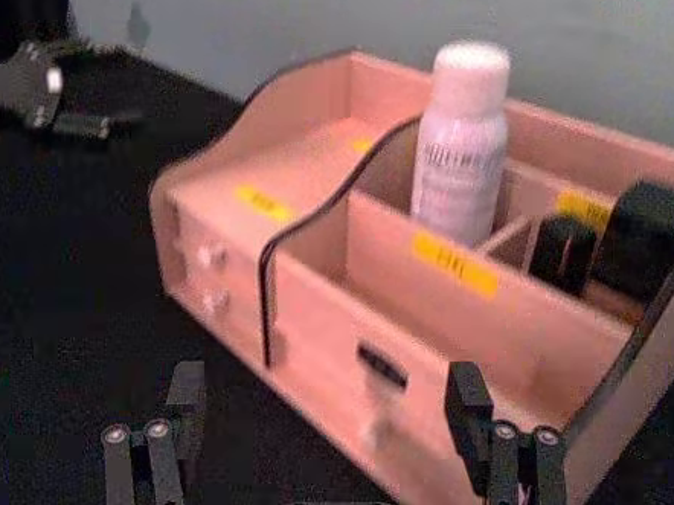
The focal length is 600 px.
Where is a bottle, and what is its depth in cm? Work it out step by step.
Pixel: (462, 138)
Endpoints: (450, 238), (474, 42)
Apparent span = √((474 - 450)² + (238 - 42)²) = 197 px
Real span ≈ 9.9 cm
Distance from the camera = focal length · real span / apparent span = 600 · 9.9 / 197 = 30.2 cm
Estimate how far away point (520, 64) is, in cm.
46.0
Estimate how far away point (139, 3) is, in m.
0.851
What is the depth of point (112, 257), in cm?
47.1
